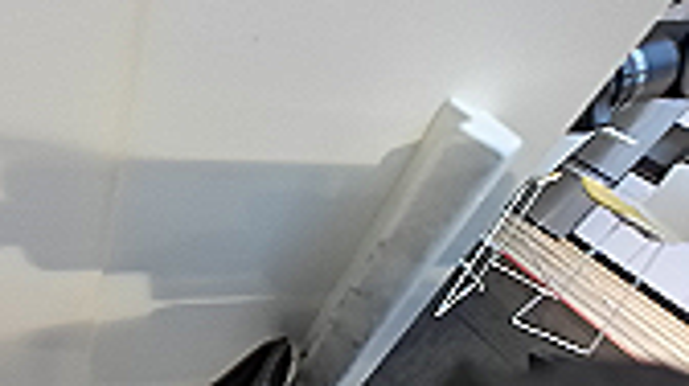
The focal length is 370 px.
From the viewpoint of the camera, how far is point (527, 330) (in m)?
2.056

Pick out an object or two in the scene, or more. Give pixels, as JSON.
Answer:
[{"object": "small white handle", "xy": [412, 248]}]

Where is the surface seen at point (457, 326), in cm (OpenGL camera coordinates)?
(58.7, -61.5, -183.3)

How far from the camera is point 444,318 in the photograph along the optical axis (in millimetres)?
1840

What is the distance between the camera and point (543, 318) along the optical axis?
87.11 inches

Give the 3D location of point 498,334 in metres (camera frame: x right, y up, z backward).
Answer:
(0.827, -0.685, -1.912)

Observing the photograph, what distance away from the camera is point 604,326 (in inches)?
94.35

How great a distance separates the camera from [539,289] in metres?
2.466

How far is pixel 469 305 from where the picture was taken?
2.017 meters

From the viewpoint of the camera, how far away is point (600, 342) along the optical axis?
2238mm

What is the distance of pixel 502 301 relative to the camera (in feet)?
7.176
